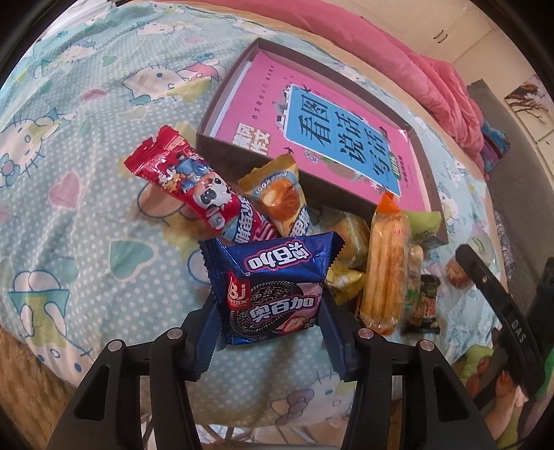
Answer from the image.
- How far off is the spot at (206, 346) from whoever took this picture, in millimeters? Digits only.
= 76
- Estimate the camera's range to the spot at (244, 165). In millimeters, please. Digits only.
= 135
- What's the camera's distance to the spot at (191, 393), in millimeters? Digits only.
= 105
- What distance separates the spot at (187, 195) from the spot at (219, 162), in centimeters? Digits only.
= 4.2
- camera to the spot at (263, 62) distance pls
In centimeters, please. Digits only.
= 20.9
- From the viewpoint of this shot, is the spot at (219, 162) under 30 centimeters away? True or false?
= True
